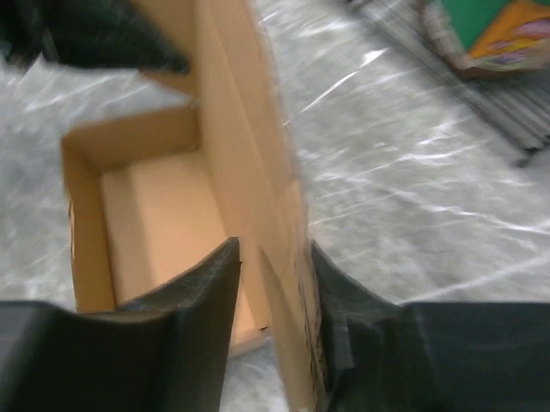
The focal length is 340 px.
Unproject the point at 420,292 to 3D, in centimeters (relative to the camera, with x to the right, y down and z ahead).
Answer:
(10.1, 6.4, 24.4)

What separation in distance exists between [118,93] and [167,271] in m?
0.193

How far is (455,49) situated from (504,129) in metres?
0.076

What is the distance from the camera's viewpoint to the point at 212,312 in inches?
3.85

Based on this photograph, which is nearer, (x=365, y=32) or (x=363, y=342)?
(x=363, y=342)

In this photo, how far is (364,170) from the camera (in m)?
0.278

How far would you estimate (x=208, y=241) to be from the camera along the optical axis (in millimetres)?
276

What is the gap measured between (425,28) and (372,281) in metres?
0.214

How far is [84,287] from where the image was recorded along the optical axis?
227 millimetres

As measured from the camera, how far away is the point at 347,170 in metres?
0.280

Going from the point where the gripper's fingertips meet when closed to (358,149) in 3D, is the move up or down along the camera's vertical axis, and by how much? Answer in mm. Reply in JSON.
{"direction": "up", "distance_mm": 64}

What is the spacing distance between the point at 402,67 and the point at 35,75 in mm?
381

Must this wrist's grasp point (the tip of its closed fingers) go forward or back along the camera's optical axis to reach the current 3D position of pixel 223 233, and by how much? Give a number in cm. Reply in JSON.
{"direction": "forward", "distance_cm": 12.8}

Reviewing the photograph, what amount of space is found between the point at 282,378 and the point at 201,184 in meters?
0.167

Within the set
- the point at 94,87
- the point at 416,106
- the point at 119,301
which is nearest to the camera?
the point at 119,301

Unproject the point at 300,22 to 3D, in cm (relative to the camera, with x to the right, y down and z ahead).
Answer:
(1.9, -17.9, 33.2)

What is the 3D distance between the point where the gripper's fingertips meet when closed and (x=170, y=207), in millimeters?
166

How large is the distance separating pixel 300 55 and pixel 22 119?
0.293m

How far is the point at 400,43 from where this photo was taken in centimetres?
30.7

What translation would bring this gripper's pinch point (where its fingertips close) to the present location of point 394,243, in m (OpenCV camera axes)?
(0.091, 0.011, 0.108)

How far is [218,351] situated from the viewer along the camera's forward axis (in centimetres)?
10.7

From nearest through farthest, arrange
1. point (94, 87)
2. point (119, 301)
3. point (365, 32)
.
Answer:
point (119, 301) → point (365, 32) → point (94, 87)

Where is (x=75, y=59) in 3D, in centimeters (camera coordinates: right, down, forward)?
(-13.2, -9.2, 21.4)

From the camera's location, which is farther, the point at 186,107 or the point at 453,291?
the point at 186,107

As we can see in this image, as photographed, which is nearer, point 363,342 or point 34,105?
point 363,342

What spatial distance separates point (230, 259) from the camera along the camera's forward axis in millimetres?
127

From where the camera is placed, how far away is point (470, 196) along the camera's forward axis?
0.259m
